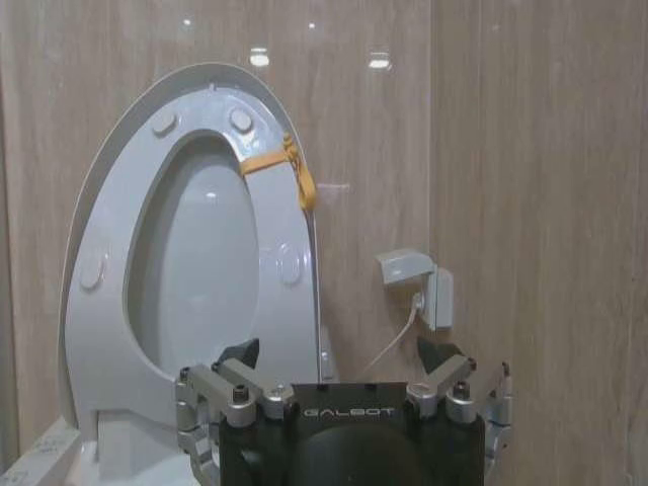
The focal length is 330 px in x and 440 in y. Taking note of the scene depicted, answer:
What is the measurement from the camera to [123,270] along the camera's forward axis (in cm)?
48.0

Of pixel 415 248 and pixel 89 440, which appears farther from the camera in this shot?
pixel 415 248

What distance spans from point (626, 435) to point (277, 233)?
42.5 centimetres

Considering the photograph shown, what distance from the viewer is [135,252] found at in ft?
1.663

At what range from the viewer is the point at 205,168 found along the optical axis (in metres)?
0.562

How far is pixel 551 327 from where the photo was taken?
0.398 metres

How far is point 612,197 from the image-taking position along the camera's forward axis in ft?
1.038

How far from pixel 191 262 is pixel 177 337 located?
95 mm

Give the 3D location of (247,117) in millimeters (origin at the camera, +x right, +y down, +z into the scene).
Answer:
(-133, -162, 537)

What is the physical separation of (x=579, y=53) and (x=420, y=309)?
47.1 centimetres

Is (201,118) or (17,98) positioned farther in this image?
(17,98)

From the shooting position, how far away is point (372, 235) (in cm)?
81.7

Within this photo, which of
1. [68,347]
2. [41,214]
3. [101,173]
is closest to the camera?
[68,347]

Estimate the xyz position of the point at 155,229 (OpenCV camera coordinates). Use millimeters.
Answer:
(-284, -24, 533)

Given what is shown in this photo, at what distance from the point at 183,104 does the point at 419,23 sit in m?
0.593

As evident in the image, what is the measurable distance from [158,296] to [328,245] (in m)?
0.408

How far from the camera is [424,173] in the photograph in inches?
32.29

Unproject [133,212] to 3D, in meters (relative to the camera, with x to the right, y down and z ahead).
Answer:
(-0.306, -0.043, 0.507)

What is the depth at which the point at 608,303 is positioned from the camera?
1.048 feet

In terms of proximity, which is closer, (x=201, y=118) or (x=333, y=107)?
(x=201, y=118)

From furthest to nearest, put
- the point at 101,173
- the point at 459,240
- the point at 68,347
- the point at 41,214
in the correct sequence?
1. the point at 41,214
2. the point at 459,240
3. the point at 101,173
4. the point at 68,347

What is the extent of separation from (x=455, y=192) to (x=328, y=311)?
361mm

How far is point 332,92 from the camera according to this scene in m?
0.817
